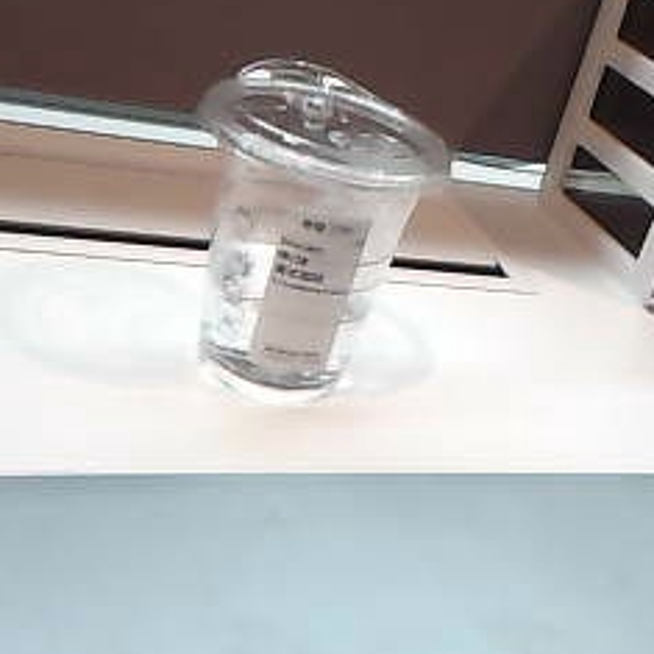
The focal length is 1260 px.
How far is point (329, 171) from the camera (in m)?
0.436
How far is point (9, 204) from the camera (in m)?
0.580
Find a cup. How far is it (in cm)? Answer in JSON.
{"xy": [327, 165], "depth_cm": 43.6}
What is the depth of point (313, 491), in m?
0.405
